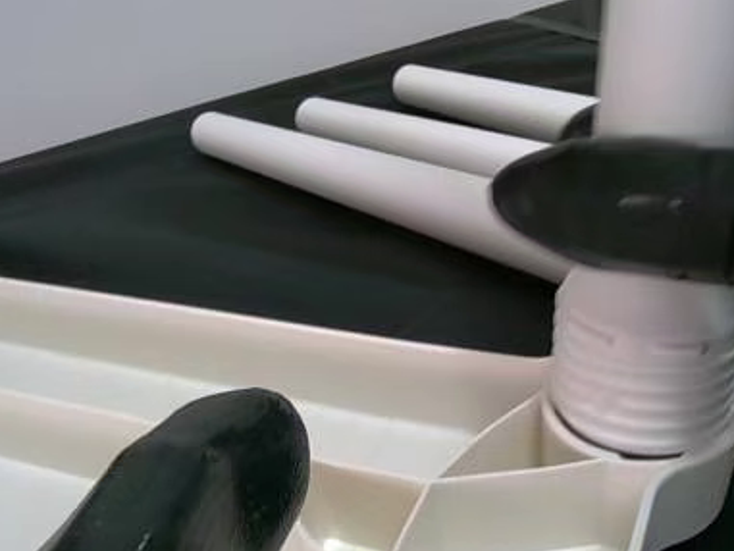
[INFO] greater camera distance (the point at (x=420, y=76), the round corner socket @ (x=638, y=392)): the point at (x=420, y=76)
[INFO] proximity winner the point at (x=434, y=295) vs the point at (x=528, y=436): the point at (x=528, y=436)
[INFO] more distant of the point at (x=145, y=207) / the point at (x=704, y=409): the point at (x=145, y=207)
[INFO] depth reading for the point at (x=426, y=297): 337 mm
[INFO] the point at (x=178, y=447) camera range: 80 mm
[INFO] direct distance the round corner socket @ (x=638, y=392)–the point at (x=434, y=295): 154 mm
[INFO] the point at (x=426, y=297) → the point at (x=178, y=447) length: 261 mm
